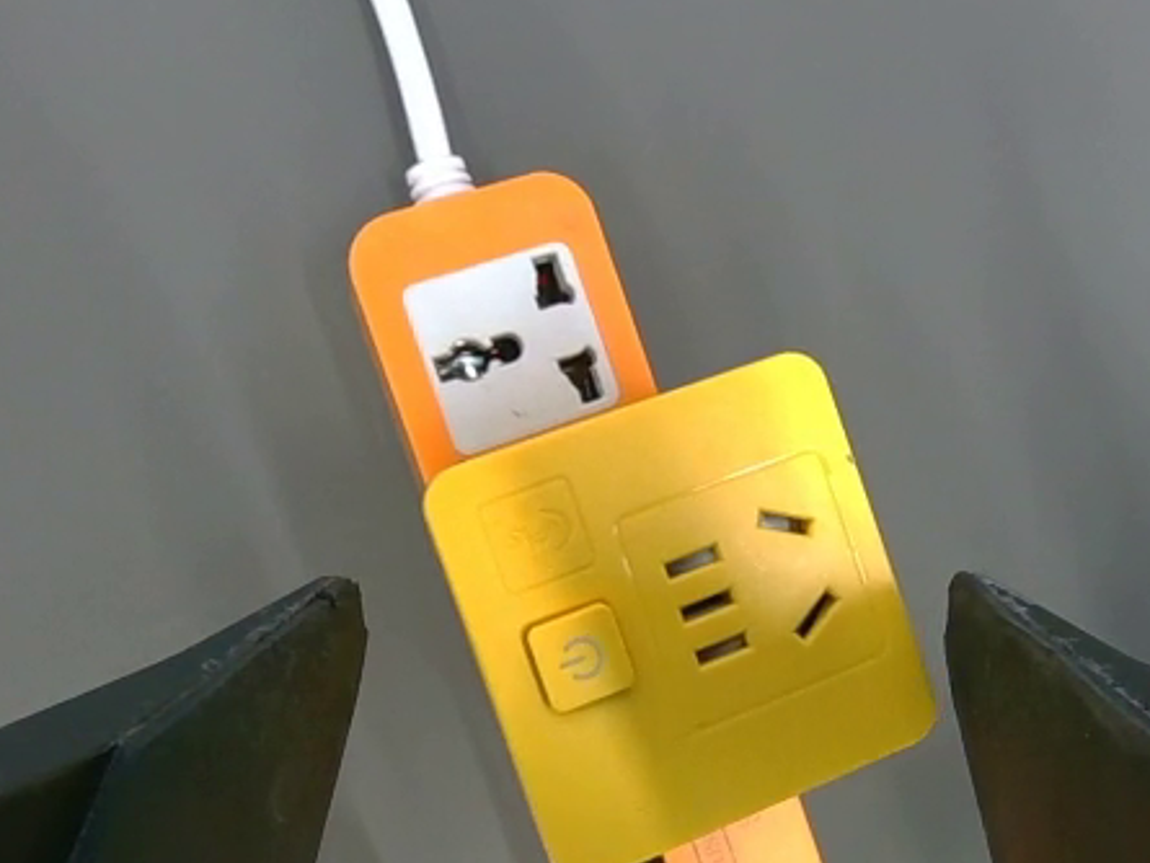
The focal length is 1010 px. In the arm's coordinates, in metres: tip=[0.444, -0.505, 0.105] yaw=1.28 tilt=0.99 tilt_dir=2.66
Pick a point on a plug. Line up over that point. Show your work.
Plug: pixel (668, 567)
Where the gripper would land: (650, 601)
Gap right in the picture ~ 0.000 m
Gap up in the picture ~ 0.005 m
Picture right, in the arm's axes = (cos(yaw), sin(yaw)) = (cos(1.28), sin(1.28)) = (0.287, 0.958)
Picture up, in the arm's axes = (-sin(yaw), cos(yaw)) = (-0.958, 0.287)
Move = gap right * picture right + gap up * picture up = 0.000 * (0.287, 0.958) + 0.005 * (-0.958, 0.287) = (-0.005, 0.001) m
New position = tip + move = (0.444, -0.505) + (-0.005, 0.001) = (0.439, -0.504) m
Length of the move = sqrt((-0.005)**2 + 0.001**2) = 0.005 m
Already lined up (within 0.02 m)? 0.005 < 0.02, so yes
